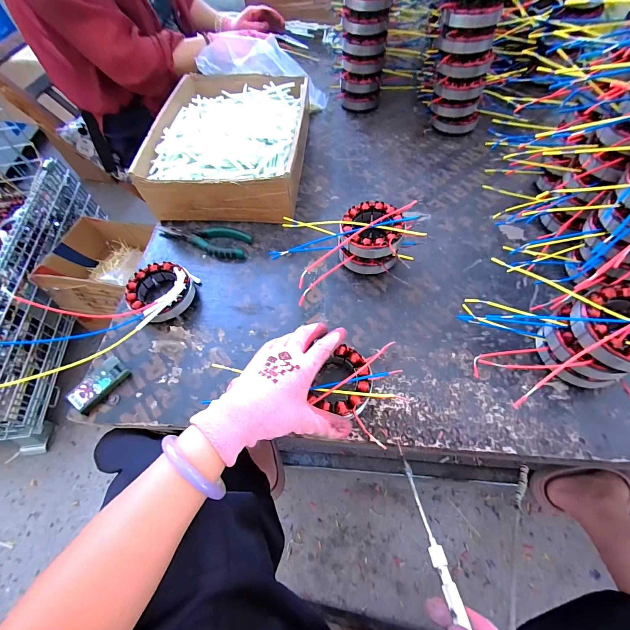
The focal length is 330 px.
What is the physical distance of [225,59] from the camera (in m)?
0.63

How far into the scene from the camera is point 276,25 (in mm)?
829

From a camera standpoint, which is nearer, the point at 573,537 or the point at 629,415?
the point at 629,415

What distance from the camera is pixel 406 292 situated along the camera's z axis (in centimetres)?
45.5

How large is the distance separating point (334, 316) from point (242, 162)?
266 millimetres

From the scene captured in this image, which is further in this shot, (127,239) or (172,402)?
(127,239)

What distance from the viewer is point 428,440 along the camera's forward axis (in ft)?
1.15

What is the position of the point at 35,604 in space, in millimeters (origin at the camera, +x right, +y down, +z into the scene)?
(-192, 199, 224)

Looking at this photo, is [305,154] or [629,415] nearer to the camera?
[629,415]

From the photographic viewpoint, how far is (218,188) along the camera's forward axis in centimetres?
47.8

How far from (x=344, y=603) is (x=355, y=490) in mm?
220

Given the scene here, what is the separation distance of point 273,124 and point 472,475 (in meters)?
0.79

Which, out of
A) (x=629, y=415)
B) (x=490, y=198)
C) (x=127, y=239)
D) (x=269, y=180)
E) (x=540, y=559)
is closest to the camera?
(x=629, y=415)

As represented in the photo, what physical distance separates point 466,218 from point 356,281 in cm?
22.1

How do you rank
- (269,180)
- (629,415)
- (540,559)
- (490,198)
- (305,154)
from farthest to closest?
(540,559), (305,154), (490,198), (269,180), (629,415)

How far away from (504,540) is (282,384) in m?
0.78

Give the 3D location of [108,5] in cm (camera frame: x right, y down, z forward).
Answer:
(-39.2, -58.7, 61.7)

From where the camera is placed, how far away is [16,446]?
911 mm

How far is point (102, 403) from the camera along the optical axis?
39.3 cm

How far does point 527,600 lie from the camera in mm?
683

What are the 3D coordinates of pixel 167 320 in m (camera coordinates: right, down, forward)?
(-0.201, 0.007, 0.443)

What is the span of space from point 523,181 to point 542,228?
121 millimetres

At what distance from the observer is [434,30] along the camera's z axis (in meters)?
0.56
